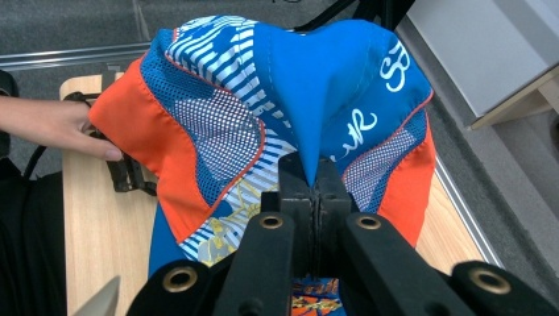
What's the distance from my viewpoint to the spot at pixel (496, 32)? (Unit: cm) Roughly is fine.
120 centimetres
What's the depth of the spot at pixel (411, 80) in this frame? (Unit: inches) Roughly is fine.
5 inches
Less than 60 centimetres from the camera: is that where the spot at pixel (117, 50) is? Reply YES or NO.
NO
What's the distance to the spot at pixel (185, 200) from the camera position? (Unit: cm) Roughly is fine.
15 centimetres
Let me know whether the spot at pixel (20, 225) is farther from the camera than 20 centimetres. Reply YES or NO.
YES
